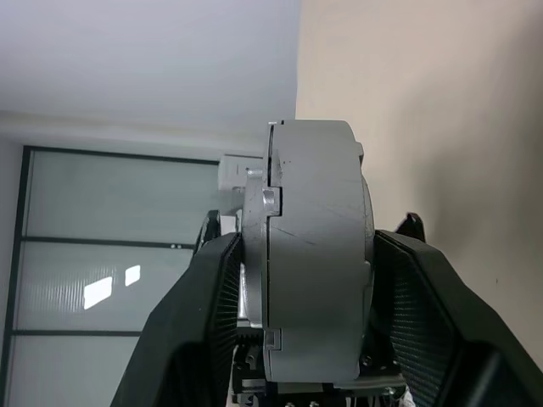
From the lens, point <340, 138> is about 4.0 inches away.
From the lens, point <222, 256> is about 3.1 inches away.
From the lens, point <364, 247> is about 3.3 inches away.
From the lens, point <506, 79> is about 6.6 inches away.
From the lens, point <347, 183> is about 3.5 inches away.
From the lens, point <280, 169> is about 3.6 inches away.
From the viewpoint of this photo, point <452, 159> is 8.2 inches away.
